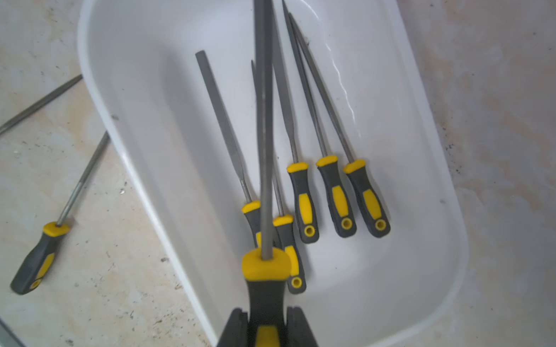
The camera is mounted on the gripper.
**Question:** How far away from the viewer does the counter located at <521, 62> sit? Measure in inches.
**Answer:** Roughly 7.8in.

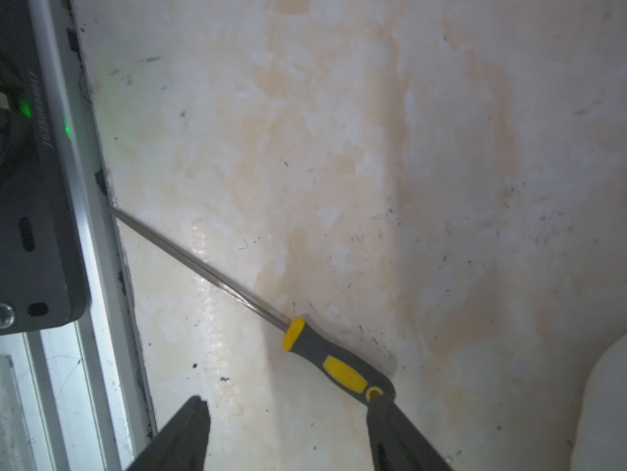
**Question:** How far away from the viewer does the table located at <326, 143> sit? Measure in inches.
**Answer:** Roughly 5.3in.

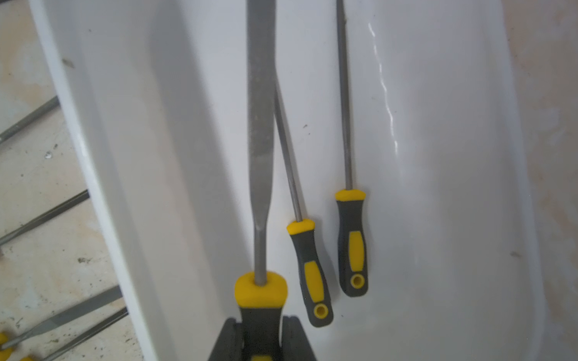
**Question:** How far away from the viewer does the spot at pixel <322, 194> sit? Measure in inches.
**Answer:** Roughly 6.6in.

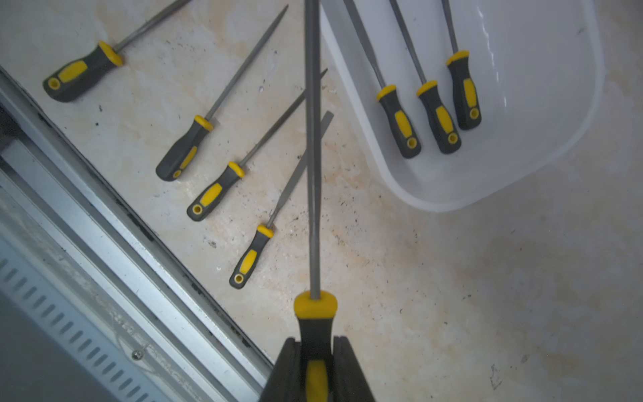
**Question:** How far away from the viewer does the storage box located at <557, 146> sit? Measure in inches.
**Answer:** Roughly 6.1in.

